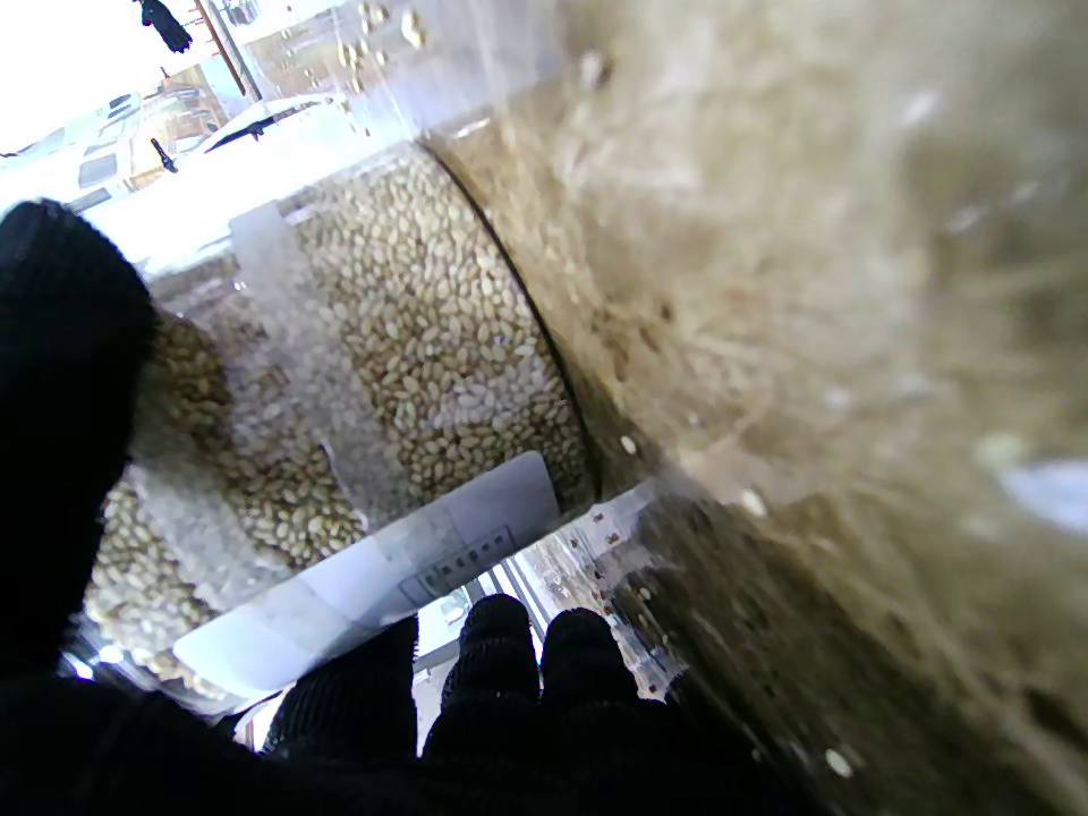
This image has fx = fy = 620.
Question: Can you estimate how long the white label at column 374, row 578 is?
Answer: 5.8 cm

